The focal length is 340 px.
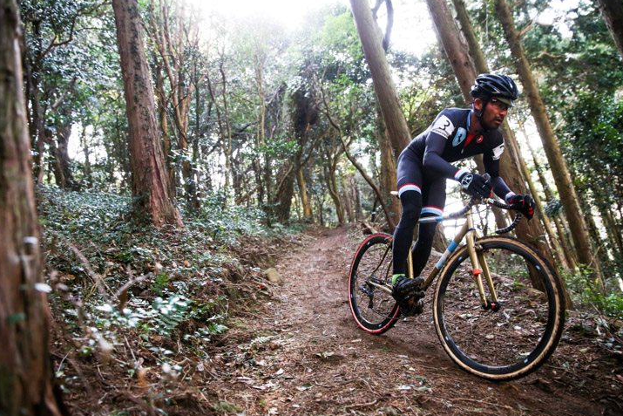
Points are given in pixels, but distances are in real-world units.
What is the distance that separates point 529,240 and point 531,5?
36.4 feet

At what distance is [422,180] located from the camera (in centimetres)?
323

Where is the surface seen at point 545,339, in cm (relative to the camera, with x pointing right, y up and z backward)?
(149, -84, -217)

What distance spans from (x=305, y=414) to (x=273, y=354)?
103 centimetres

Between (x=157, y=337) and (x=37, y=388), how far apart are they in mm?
1739

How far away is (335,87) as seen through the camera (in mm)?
15072

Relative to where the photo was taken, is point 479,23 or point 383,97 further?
point 479,23

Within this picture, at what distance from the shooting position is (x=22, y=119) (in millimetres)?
1054

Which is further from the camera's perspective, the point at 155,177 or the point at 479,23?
the point at 479,23

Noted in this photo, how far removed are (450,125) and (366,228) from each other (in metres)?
9.11

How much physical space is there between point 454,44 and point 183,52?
7.99 metres

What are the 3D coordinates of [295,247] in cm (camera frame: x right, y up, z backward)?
(-50, -126, -1097)

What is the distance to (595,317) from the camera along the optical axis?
300 cm

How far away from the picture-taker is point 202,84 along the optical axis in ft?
39.4

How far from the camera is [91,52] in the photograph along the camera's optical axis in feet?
32.3

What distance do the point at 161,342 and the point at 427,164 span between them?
2.54 meters

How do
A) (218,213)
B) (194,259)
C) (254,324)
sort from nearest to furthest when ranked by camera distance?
1. (254,324)
2. (194,259)
3. (218,213)

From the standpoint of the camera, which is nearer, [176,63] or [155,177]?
[155,177]

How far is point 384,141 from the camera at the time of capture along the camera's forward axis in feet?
39.0

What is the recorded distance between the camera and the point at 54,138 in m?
13.9

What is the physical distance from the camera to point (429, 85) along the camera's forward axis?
1481 cm

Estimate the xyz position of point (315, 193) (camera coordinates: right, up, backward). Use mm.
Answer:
(301, 1011, -23124)

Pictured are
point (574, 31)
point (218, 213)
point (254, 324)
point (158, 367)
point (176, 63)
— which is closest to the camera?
point (158, 367)
